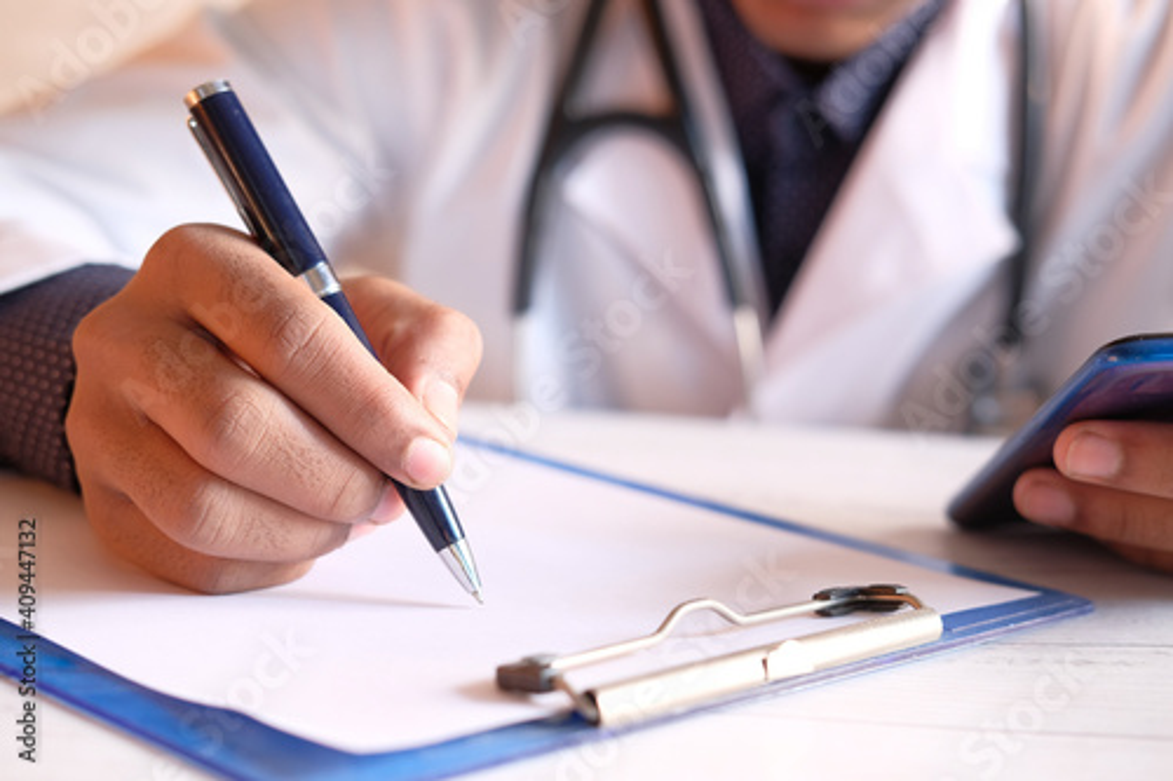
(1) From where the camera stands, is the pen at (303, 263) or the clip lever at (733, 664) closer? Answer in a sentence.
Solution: Measured from the camera, the closer of the pen at (303, 263) and the clip lever at (733, 664) is the clip lever.
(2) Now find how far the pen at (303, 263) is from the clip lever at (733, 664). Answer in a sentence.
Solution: In the real scene, the clip lever at (733, 664) and the pen at (303, 263) are separated by 15.0 cm, point to point.
